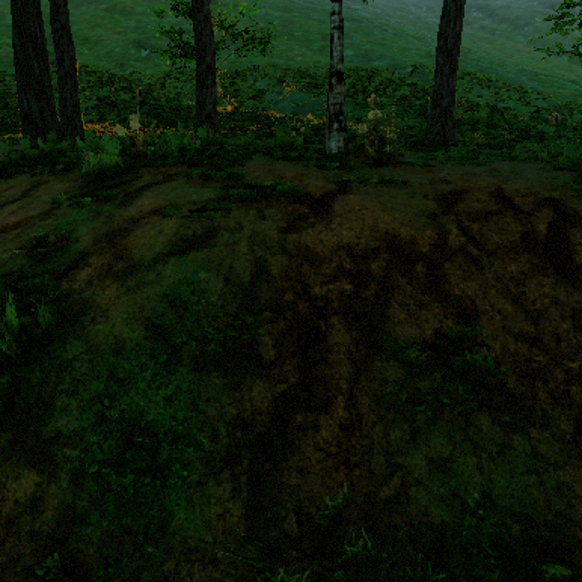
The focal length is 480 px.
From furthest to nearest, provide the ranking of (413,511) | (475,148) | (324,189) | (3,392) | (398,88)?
(398,88), (475,148), (324,189), (413,511), (3,392)

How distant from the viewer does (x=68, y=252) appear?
4.33m

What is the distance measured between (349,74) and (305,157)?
97.6 ft

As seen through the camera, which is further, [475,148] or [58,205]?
[475,148]

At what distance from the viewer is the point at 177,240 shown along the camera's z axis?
4.19 m

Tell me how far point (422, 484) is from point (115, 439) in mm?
2042

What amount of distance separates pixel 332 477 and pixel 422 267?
76.3 inches

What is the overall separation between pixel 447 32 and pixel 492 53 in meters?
60.9

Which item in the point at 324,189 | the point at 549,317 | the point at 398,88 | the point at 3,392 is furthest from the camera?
the point at 398,88

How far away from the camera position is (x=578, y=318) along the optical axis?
4.04 metres

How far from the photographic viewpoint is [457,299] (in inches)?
161

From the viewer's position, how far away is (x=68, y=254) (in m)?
4.30

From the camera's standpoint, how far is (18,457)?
2.94 metres

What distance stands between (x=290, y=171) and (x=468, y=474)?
4.02 metres

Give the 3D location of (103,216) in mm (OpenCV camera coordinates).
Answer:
(-1972, -788, 4874)

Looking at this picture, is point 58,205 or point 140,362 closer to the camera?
point 140,362

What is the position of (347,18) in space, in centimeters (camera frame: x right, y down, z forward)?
(651, -3188, 5528)

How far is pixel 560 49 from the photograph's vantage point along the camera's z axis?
12.9m

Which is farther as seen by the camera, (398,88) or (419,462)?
(398,88)

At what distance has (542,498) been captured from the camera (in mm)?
3445

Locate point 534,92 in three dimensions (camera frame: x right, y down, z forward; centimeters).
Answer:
(1528, -1262, 3113)

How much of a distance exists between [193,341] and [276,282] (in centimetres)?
90

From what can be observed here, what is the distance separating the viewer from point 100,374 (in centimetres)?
328
